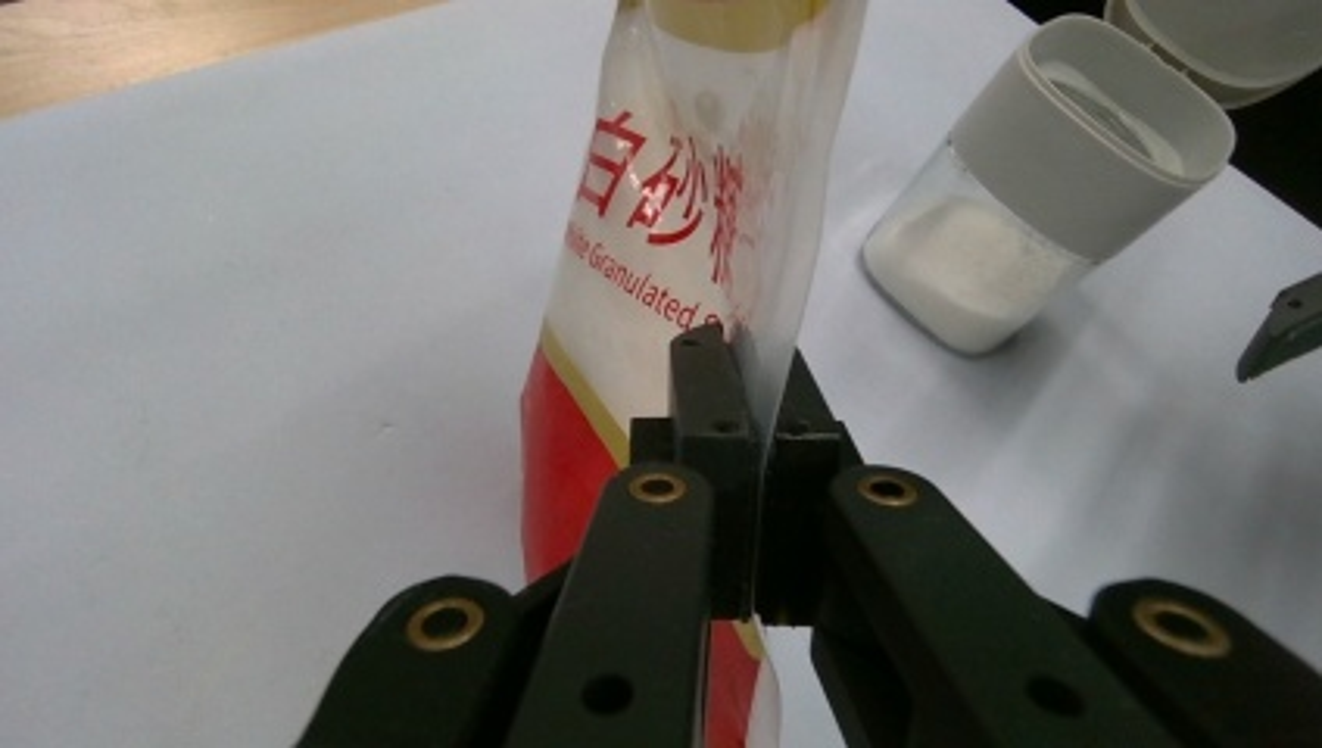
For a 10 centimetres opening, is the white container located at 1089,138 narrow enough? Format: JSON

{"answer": true}

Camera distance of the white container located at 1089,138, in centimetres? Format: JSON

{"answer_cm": 20.4}

